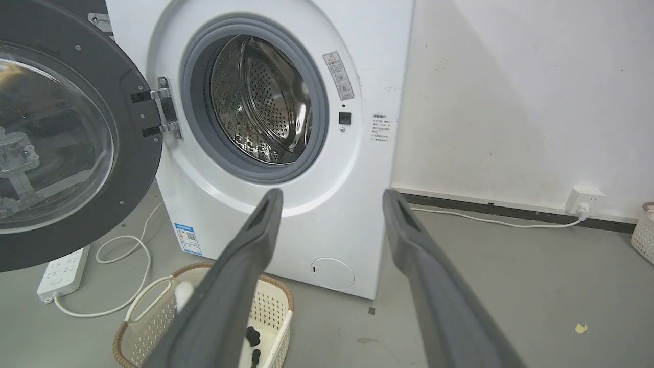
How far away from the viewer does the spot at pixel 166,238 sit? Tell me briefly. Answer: Along the camera's viewing axis, the spot at pixel 166,238 is 87.9 cm out.
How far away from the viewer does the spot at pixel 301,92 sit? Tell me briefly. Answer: Along the camera's viewing axis, the spot at pixel 301,92 is 81.9 cm out.
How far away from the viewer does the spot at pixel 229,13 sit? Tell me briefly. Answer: Along the camera's viewing axis, the spot at pixel 229,13 is 43.8 cm out.
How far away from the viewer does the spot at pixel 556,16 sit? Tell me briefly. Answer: Along the camera's viewing axis, the spot at pixel 556,16 is 67.1 cm out.
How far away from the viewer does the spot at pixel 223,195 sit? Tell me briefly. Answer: Along the camera's viewing axis, the spot at pixel 223,195 is 63.0 cm out.
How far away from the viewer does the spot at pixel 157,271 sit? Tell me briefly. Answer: Along the camera's viewing axis, the spot at pixel 157,271 is 74.6 cm out.
